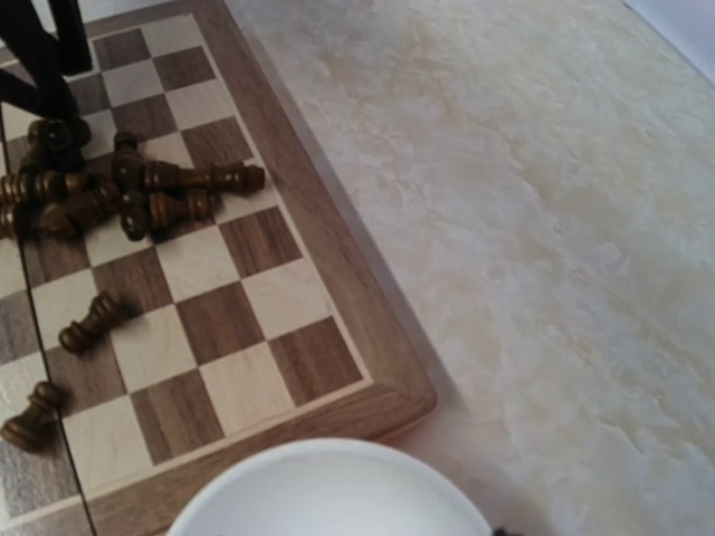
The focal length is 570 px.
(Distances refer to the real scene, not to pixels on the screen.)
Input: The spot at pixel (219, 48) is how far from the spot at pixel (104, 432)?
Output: 22.0 cm.
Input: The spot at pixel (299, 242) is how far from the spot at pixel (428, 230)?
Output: 7.6 cm.
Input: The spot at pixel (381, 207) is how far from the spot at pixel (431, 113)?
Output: 8.0 cm.
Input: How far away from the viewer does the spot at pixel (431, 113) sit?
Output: 34.0 cm.
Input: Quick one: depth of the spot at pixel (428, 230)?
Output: 29.7 cm.
